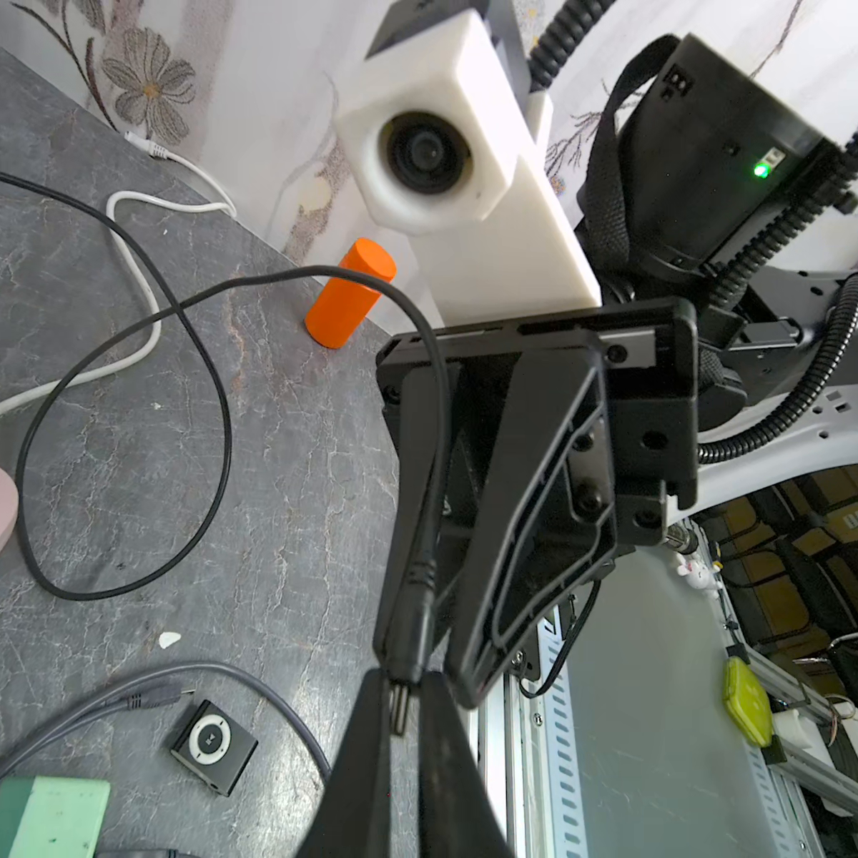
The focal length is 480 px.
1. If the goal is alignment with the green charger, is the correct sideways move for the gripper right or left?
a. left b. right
a. left
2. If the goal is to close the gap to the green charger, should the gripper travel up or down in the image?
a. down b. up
a. down
